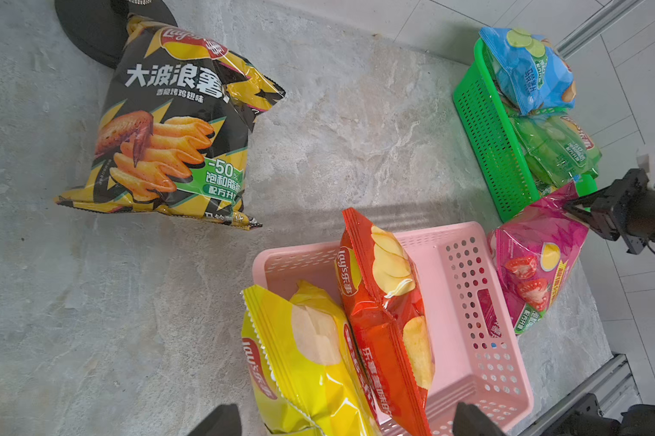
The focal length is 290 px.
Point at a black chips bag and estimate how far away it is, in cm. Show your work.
Location: (187, 95)
Edge pixels: (158, 211), (191, 33)
Size in the image = √((191 - 158)² + (211 - 33)²) = 181 px
Actual size ≈ 16.2 cm
Distance from the camera = focal length · actual size / size in the image = 290 · 16.2 / 181 = 26.0 cm
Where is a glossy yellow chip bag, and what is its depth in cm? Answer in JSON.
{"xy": [313, 394], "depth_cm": 15.9}
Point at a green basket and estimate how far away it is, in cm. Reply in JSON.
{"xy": [478, 104], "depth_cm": 55.7}
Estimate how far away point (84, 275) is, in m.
0.265
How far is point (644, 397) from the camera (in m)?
0.694
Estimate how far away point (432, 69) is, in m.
0.609
